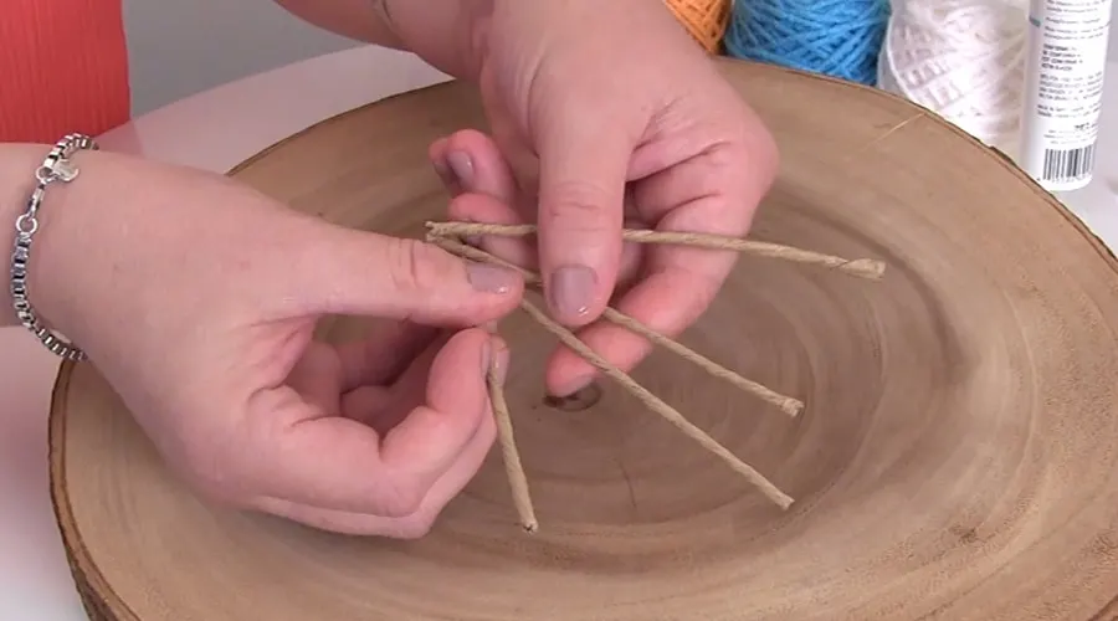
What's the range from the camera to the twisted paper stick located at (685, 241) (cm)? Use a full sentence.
The twisted paper stick located at (685, 241) has a depth from the camera of 60.8 cm.
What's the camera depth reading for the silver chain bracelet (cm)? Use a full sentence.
The depth of the silver chain bracelet is 58.2 cm.
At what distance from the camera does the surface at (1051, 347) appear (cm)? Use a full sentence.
Along the camera's viewing axis, the surface at (1051, 347) is 60.7 cm out.
